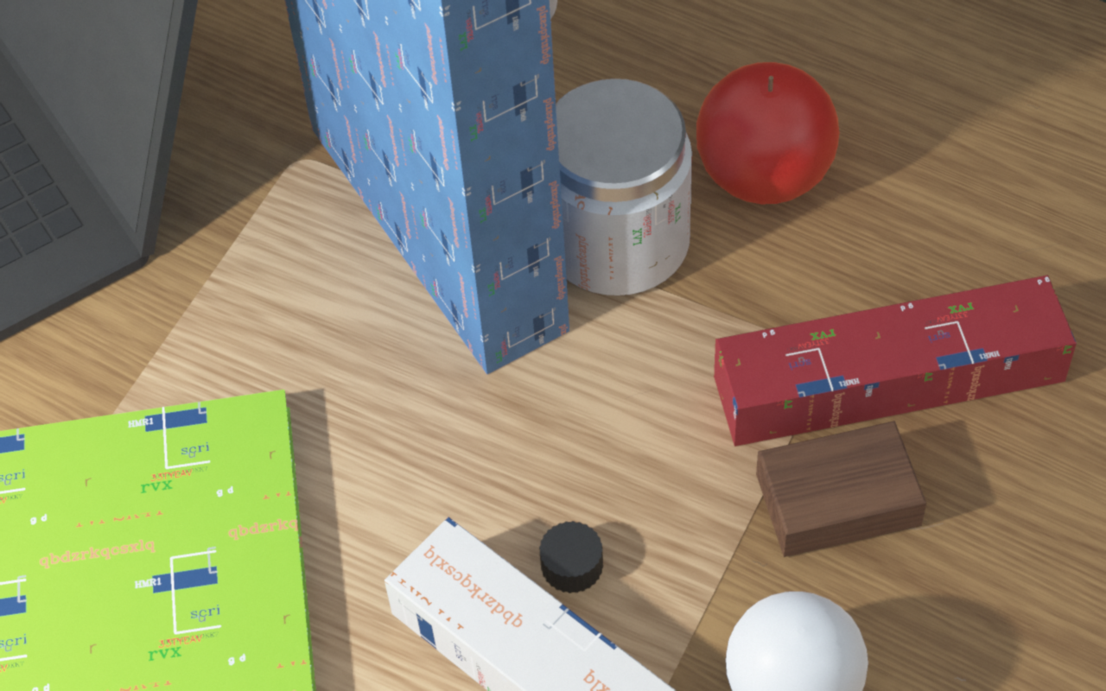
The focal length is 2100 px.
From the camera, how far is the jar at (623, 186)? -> About 1.079 meters
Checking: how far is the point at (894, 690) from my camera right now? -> About 1.023 meters
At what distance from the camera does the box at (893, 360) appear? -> About 1.083 meters
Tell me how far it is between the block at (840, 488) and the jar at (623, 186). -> About 0.190 meters
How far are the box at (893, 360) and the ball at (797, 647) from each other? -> About 0.187 meters
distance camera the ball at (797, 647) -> About 0.966 meters
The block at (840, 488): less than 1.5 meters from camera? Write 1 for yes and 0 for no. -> 1
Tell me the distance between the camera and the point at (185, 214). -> About 1.205 meters
